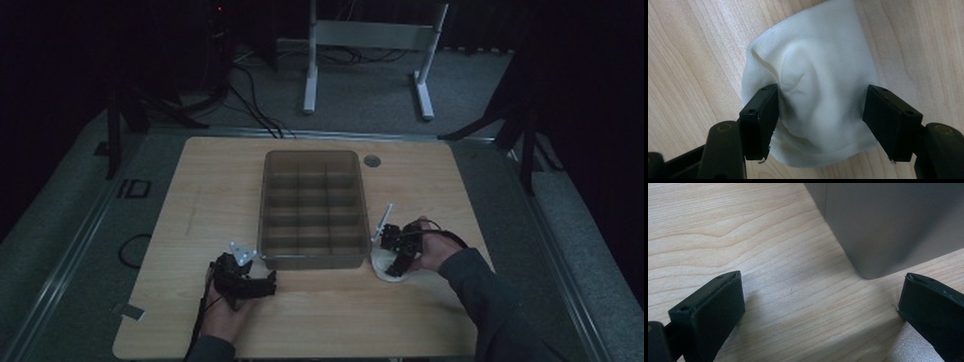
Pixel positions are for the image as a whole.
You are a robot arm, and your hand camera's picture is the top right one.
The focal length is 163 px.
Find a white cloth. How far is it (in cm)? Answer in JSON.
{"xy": [812, 92], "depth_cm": 9.1}
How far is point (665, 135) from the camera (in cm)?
12.0
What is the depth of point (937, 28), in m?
0.107
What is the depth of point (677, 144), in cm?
12.1
